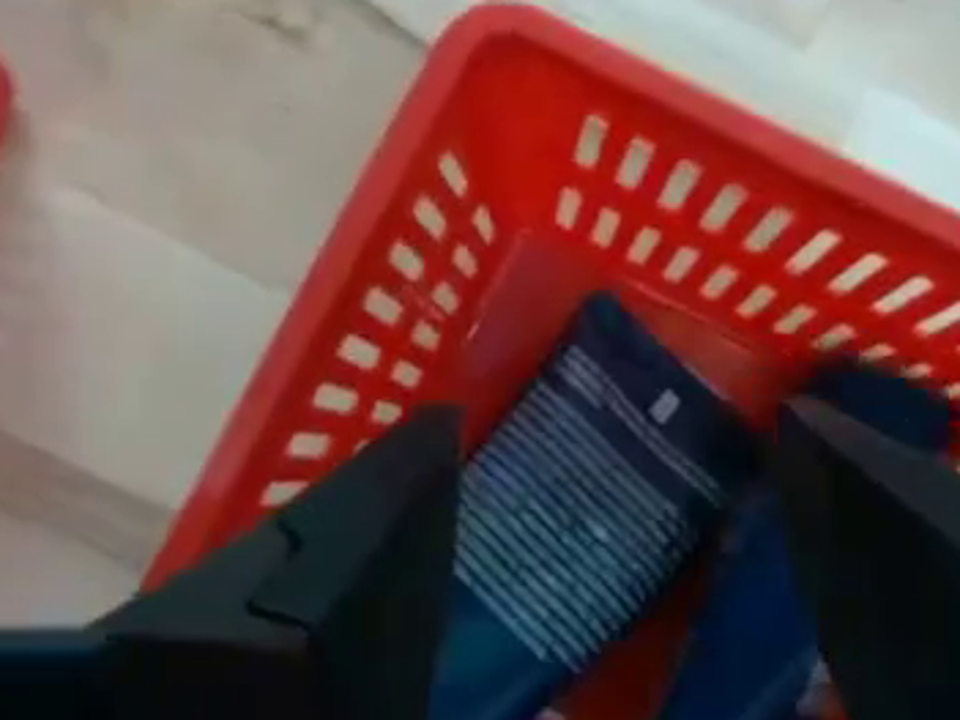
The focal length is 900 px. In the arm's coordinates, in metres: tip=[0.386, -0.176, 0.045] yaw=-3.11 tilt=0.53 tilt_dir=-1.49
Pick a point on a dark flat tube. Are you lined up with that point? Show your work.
Dark flat tube: at (583, 480)
Spot straight below the gripper: (620, 450)
Gap right in the image: about -0.006 m
Gap up in the image: about -0.005 m
Image right, in the arm's axes = (cos(yaw), sin(yaw)) = (cos(-3.11), sin(-3.11)) = (-1.000, -0.032)
Image up, in the arm's axes = (-sin(yaw), cos(yaw)) = (0.032, -1.000)
Move = gap right * image right + gap up * image up = -0.006 * (-1.000, -0.032) + (-0.005) * (0.032, -1.000) = (0.006, 0.005) m
New position = tip + move = (0.386, -0.176) + (0.006, 0.005) = (0.392, -0.171) m
Distance to move = sqrt(0.006^2 + 0.005^2) = 0.008 m
Lined up (within 0.02 m)? 0.008 < 0.02, so yes
